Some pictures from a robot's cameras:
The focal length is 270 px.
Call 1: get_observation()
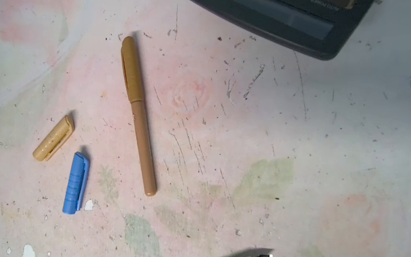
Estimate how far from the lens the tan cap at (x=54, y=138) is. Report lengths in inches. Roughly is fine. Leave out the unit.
10
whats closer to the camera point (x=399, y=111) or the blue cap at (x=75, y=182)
point (x=399, y=111)
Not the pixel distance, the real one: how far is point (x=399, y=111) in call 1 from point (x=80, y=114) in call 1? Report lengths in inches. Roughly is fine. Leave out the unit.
10
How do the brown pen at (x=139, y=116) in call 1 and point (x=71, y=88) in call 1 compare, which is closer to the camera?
brown pen at (x=139, y=116) in call 1
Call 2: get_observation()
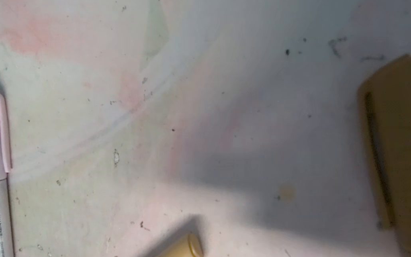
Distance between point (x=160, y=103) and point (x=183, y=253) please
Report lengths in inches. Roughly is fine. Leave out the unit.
3
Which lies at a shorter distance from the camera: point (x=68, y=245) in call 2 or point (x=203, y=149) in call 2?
point (x=203, y=149) in call 2
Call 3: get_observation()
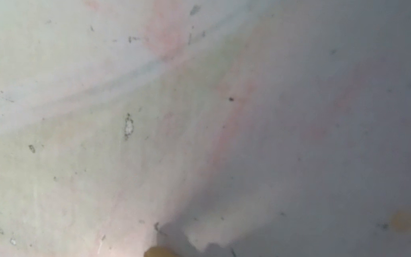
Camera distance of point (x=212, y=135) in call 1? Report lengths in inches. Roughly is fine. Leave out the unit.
9
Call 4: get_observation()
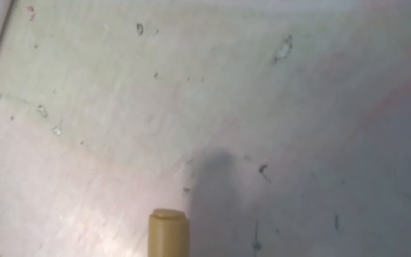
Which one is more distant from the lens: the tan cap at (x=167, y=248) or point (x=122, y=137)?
point (x=122, y=137)
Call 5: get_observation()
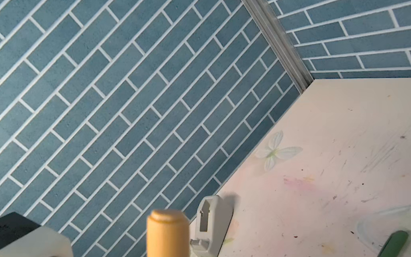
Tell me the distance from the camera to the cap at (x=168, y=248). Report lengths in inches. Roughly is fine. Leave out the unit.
3
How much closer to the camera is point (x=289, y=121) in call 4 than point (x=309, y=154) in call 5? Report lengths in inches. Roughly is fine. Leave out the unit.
19
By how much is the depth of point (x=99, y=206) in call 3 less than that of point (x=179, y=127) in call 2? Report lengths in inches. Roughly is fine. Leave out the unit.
1
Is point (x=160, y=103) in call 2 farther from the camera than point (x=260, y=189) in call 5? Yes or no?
No
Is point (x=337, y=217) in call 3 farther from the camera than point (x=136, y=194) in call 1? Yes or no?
No
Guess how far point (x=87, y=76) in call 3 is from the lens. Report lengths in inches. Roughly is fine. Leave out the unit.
4
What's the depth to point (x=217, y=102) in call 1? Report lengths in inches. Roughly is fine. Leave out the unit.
9
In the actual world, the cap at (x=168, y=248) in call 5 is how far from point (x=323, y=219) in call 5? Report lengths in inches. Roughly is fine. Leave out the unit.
18
